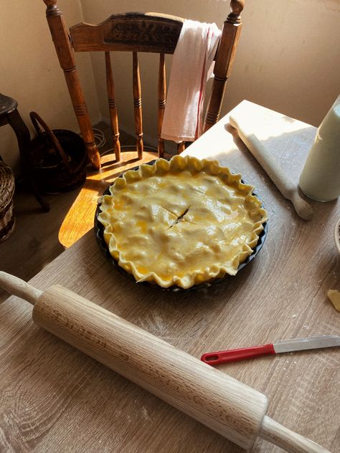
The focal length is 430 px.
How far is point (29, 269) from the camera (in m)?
1.426
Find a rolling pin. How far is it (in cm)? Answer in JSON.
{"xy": [272, 168], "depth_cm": 86.7}
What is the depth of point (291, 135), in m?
0.973
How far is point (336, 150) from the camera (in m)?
0.740
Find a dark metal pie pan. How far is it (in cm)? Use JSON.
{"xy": [154, 285], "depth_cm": 67.3}
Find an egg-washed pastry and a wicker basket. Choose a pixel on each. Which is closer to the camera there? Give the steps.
Egg-washed pastry: at (180, 221), depth ~ 76.0 cm
Wicker basket: at (57, 158), depth ~ 162.7 cm
Depths: 76.0 < 162.7
Closer to the camera: egg-washed pastry
